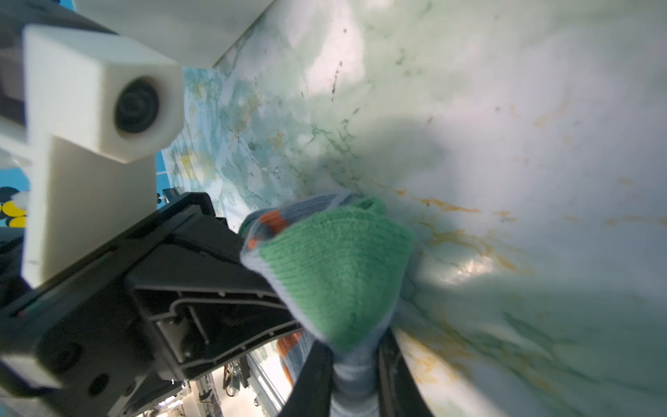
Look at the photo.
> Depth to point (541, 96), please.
0.054 m
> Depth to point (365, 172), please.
0.097 m
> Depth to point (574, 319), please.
0.059 m
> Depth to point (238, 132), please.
0.183 m
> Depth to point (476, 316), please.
0.077 m
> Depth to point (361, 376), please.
0.076 m
